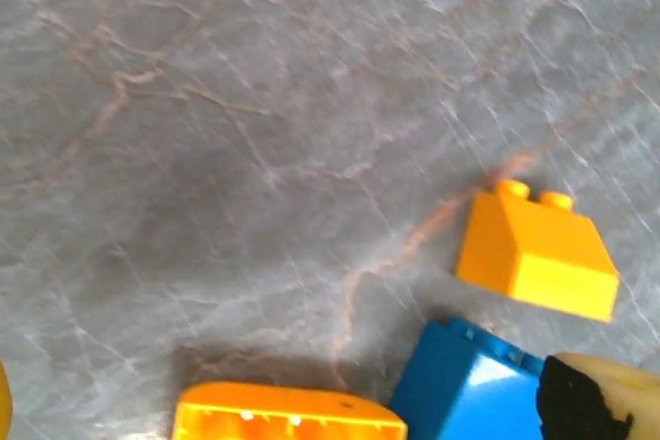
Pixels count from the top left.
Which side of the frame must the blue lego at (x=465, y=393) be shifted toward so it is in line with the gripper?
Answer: Left.
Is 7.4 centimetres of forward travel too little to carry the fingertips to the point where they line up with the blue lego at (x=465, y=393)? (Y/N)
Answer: N.
